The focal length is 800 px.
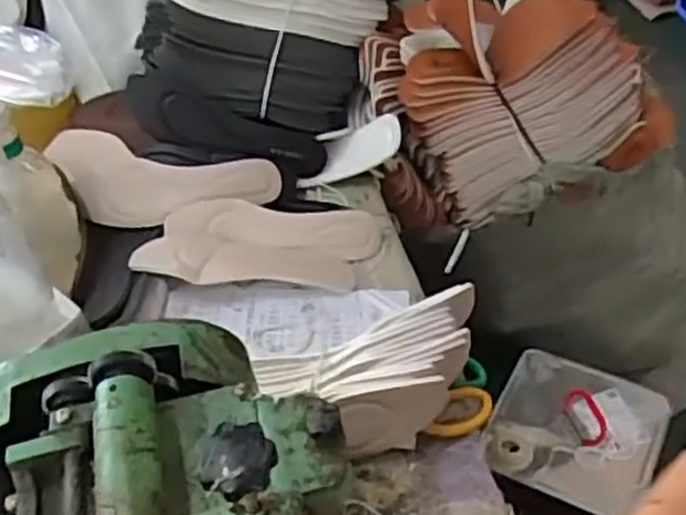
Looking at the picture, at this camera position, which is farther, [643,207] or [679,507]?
[643,207]

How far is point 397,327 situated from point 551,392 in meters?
0.55

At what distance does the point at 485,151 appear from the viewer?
0.98 meters

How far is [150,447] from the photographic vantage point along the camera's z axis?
45.8cm

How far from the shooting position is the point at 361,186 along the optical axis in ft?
3.33

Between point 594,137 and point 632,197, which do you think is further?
point 632,197

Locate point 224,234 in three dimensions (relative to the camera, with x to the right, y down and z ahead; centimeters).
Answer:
(-13.3, -2.6, 91.0)

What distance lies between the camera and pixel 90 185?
0.94 metres

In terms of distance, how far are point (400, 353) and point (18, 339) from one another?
0.36 meters

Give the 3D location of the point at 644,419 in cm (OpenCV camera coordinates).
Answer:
(43.7, 23.4, 113.6)

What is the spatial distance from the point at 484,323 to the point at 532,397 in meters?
0.14

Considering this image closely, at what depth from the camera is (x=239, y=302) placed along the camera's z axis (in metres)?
0.87

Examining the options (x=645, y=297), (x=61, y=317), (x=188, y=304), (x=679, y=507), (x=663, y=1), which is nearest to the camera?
(x=679, y=507)

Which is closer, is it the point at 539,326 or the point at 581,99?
the point at 581,99

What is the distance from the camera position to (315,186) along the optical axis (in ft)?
3.31

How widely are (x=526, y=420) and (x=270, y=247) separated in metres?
0.50

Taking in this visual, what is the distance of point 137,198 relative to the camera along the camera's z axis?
0.94m

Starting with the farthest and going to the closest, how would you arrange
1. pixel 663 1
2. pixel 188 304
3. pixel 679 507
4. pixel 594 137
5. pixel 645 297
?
pixel 663 1 > pixel 645 297 > pixel 594 137 > pixel 188 304 > pixel 679 507

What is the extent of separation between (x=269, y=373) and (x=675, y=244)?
780mm

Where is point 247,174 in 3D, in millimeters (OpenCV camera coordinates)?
(-112, -98, 956)

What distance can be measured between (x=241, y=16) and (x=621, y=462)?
774mm

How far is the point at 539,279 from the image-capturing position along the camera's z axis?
118.0 cm

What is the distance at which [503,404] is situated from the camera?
45.62 inches
